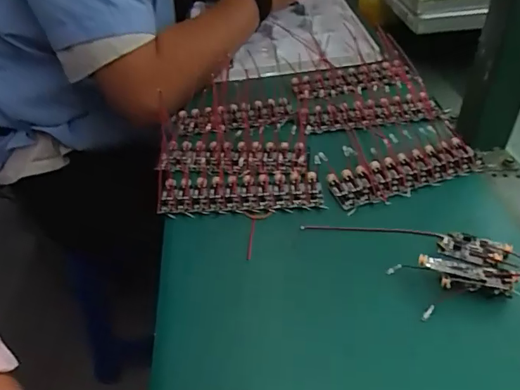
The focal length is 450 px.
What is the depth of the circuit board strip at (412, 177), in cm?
44.5
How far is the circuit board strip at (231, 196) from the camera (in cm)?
44.3
